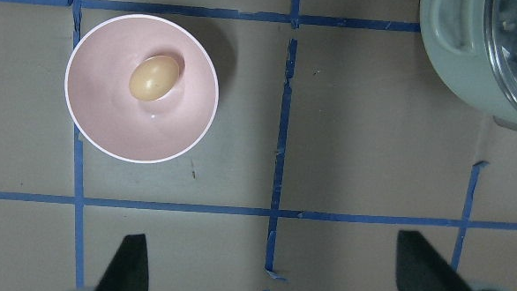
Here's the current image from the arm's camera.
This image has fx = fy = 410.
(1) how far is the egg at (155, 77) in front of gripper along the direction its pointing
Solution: 26.9 cm
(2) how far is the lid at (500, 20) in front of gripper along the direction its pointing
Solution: 18.0 cm
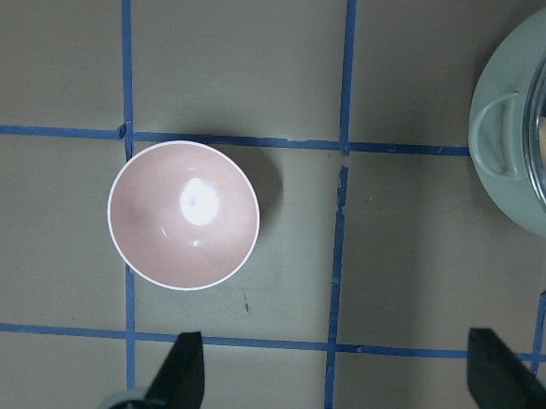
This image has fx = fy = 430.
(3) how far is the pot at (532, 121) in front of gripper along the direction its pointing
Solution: 19.1 cm
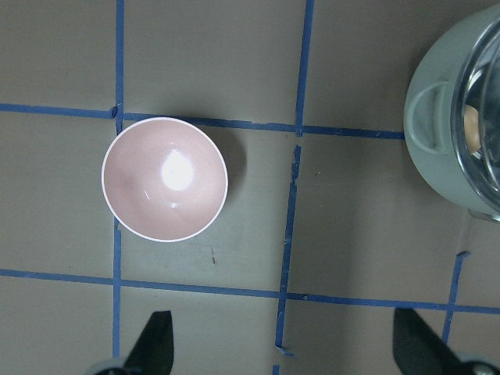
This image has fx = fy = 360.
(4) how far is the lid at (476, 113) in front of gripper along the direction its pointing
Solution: 25.7 cm
